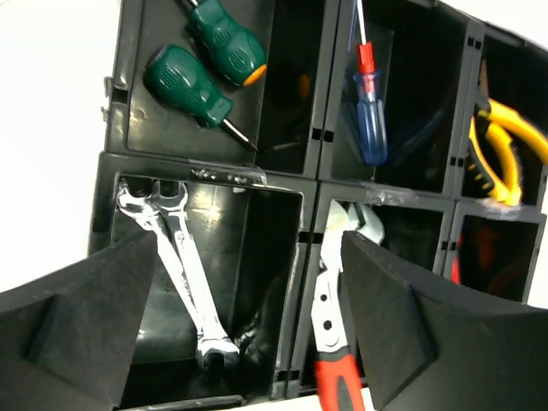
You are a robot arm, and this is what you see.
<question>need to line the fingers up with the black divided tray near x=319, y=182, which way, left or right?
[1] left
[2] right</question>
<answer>[2]</answer>
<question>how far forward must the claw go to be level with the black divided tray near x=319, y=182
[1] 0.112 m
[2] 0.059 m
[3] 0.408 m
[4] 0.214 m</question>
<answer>[2]</answer>
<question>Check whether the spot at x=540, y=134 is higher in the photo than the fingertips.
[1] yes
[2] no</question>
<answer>[1]</answer>
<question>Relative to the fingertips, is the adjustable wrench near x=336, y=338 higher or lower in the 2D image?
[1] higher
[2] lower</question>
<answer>[2]</answer>
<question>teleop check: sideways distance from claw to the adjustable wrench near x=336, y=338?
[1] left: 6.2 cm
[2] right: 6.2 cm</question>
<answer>[2]</answer>
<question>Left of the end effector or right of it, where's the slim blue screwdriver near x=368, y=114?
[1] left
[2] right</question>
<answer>[2]</answer>
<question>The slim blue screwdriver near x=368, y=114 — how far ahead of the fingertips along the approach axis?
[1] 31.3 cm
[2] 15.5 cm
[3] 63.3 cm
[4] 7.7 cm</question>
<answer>[2]</answer>
